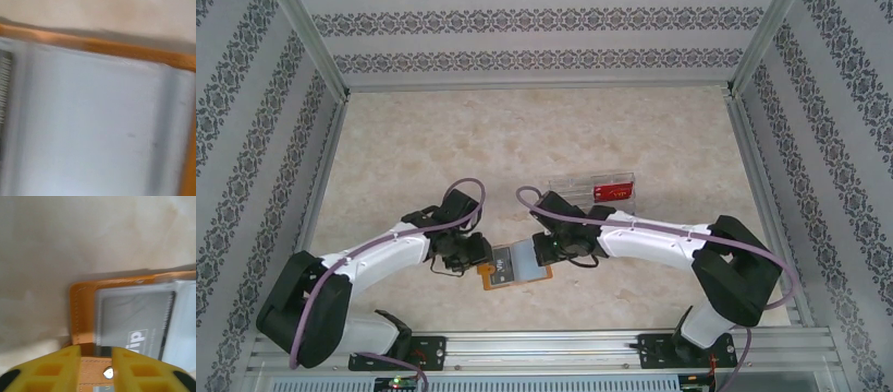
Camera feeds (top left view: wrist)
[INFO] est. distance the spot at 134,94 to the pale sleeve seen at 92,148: 1.1 in
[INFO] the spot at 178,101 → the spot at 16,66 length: 2.7 in
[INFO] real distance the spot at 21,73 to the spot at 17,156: 1.4 in
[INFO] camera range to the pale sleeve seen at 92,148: 5.2 in
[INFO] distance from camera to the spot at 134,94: 4.9 in
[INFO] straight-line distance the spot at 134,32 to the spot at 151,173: 2.2 in
